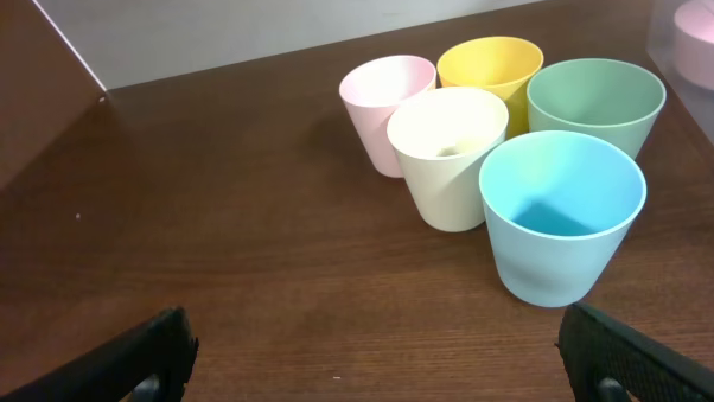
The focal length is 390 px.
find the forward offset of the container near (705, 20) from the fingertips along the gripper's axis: 247 mm
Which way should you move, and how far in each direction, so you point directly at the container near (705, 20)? 246 mm to the right, 60 mm up
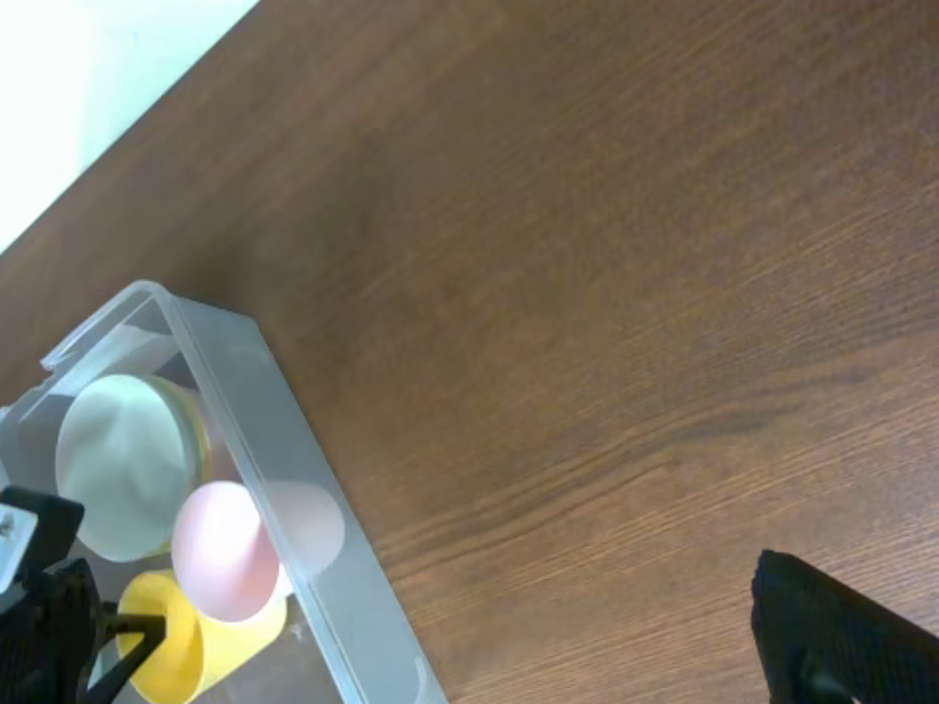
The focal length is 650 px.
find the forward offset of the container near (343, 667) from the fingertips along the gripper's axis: 152 mm
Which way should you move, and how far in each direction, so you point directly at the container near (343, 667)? 34 mm to the left, 198 mm down
